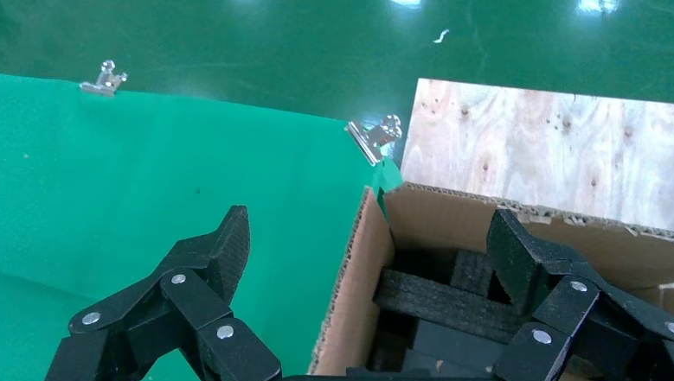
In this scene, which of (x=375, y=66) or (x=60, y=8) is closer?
(x=375, y=66)

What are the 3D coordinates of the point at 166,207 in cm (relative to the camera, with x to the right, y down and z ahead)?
(-26.3, 2.7, 58.8)

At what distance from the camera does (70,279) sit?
0.594 m

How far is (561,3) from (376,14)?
0.871 feet

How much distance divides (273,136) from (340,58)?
16.1cm

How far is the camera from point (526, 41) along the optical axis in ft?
1.704

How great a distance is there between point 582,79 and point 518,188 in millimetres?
170

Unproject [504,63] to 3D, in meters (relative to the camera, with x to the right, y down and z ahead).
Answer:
(0.236, -0.179, 0.525)

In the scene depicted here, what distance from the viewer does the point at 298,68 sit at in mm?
605

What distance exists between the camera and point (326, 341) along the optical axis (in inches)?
11.12

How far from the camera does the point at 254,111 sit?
59.6cm

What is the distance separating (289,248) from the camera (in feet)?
1.731

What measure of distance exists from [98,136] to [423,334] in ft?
2.015

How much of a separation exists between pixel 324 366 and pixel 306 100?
0.411 metres

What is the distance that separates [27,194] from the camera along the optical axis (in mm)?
657

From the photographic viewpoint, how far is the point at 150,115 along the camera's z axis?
25.19 inches

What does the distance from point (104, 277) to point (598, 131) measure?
2.399 feet

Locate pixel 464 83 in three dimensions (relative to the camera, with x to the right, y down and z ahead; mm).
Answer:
(181, -153, 534)

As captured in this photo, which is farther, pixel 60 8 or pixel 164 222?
pixel 60 8

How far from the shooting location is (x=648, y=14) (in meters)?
0.495

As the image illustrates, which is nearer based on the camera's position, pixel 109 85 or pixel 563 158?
pixel 563 158
